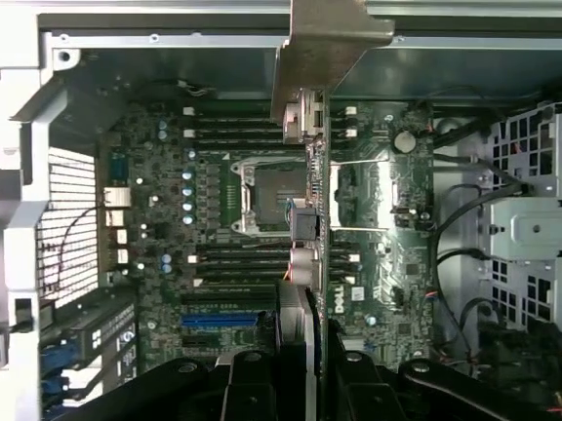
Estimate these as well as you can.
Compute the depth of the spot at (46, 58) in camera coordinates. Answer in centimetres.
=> The spot at (46, 58) has a depth from the camera of 21.2 cm.
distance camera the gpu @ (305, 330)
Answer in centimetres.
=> The image puts the gpu @ (305, 330) at a depth of 11.8 cm.
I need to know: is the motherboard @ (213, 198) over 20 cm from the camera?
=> Yes.
